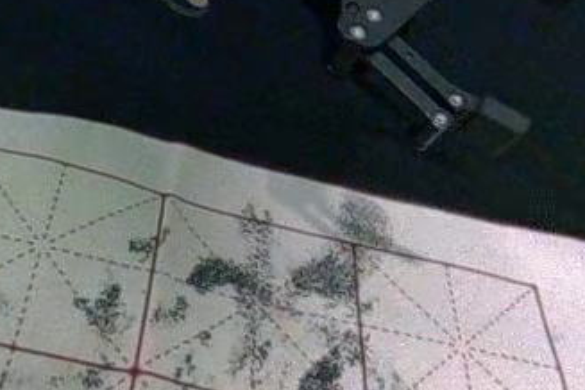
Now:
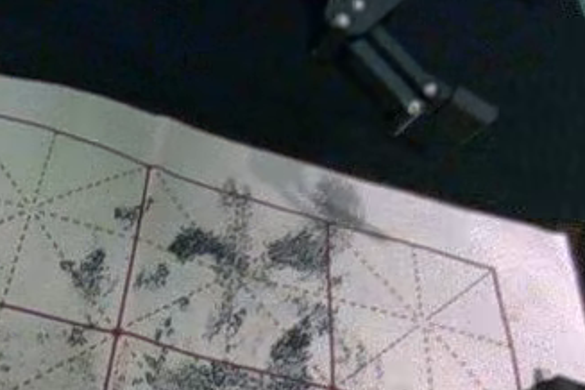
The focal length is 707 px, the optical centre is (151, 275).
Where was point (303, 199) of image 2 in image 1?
[327, 222]
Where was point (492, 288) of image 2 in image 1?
[535, 308]
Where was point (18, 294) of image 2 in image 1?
[30, 335]
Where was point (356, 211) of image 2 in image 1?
[384, 232]
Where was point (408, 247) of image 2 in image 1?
[442, 267]
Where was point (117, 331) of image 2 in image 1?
[134, 371]
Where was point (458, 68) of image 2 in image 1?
[485, 77]
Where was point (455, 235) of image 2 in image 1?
[491, 252]
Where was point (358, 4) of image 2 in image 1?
[373, 15]
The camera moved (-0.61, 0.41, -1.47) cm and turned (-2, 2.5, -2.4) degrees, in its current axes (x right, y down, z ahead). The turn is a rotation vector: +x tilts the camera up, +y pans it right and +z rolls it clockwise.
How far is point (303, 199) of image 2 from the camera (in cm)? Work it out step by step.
Match in image 1: (327, 222)
Lens distortion: small
Corrected for the turn = (327, 222) rotated by (2, -2.5, 2.4) degrees = (298, 204)
Shift in x = 298 − 303 = -5 px, too small to triangulate
Depth ≈ 37.4 cm
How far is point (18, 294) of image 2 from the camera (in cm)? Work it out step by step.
Match in image 1: (30, 335)
Lens distortion: small
Corrected for the turn = (30, 335) rotated by (2, -2.5, 2.4) degrees = (-4, 305)
Shift in x = -4 − 18 = -22 px
Pixels from centre = -4 − 151 = -155 px
Depth = (focal length × move right − pixels from centre × move ahead) ÷ shift = (707 × (-0.61) − (-155) × (-1.47)) ÷ (-22) = (-431.27 − 227.85) ÷ (-22) = -659.12 ÷ (-22) = 30.0 cm
